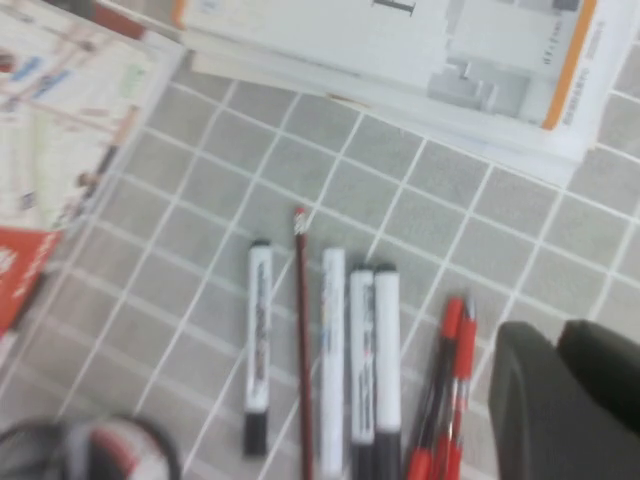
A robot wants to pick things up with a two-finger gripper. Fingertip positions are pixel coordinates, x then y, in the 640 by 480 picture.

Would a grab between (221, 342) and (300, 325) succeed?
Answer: Yes

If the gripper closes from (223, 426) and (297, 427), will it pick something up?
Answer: No

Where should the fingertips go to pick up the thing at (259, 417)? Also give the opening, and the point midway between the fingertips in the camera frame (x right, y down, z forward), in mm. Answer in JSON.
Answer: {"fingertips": [[234, 344], [287, 344]], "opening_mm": 36, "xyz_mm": [-34, 66, 406]}

